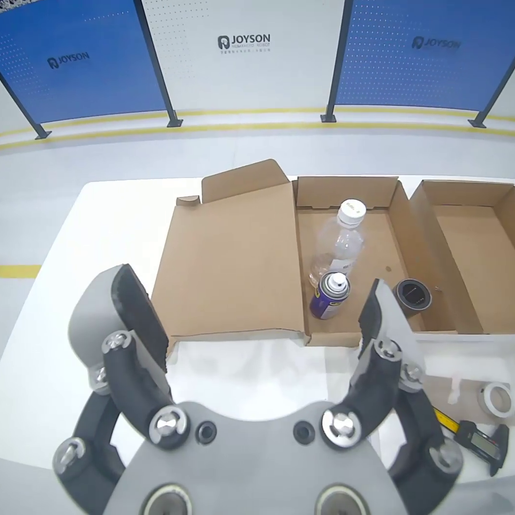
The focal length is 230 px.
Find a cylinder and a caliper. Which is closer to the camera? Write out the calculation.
Cylinder: at (413, 295), depth ≈ 34.9 cm
Caliper: at (476, 434), depth ≈ 28.7 cm
Comparison: 28.7 < 34.9
Closer to the camera: caliper
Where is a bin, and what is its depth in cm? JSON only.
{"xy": [484, 351], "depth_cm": 35.5}
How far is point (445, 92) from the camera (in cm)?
193.4
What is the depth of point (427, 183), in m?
0.46
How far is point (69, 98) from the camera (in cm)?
206.6
